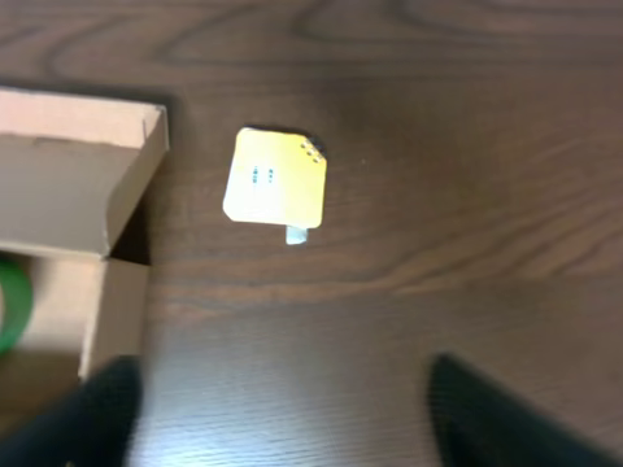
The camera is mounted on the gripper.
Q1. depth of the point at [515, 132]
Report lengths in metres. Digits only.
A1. 0.400

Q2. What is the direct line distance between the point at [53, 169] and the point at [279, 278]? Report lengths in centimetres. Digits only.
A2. 20.5

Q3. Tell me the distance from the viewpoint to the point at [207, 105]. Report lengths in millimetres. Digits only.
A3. 379

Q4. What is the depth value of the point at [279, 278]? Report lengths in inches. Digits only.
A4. 14.4

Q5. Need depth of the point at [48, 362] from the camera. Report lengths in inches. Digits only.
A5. 13.4

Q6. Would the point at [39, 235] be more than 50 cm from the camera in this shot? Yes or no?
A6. No.

